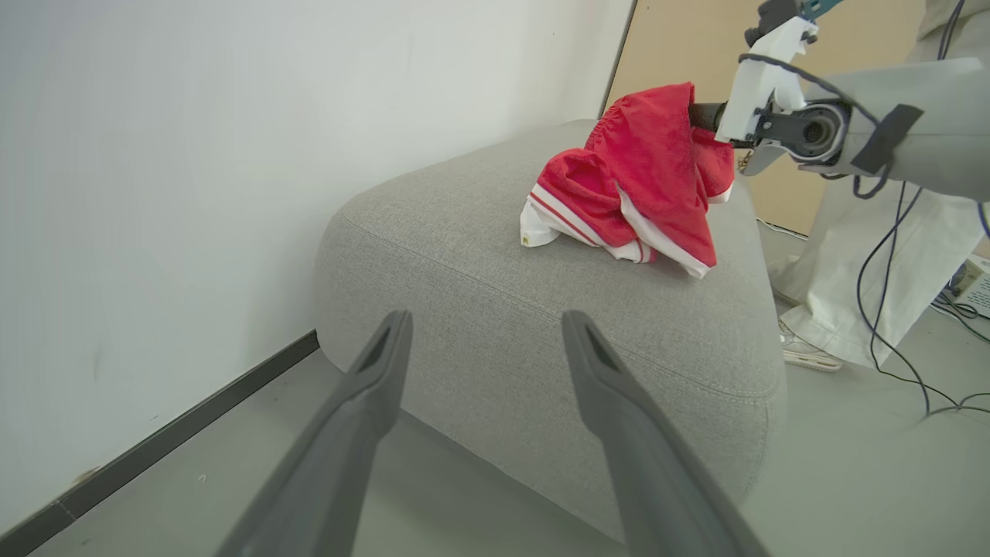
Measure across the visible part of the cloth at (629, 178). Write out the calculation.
Real size ~ 15.6 cm
Endpoints: (616, 256), (646, 90)
Apparent size = sqrt((646 - 616)**2 + (256 - 90)**2) = 169 px
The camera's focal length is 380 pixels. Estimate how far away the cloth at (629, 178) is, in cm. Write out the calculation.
Distance = focal length * real size / apparent size = 380 * 15.6 / 169 = 35.1 cm
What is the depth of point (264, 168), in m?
0.453
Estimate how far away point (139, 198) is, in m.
0.350
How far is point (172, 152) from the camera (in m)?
0.359
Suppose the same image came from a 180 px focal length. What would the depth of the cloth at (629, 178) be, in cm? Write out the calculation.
Distance = focal length * real size / apparent size = 180 * 15.6 / 169 = 16.6 cm
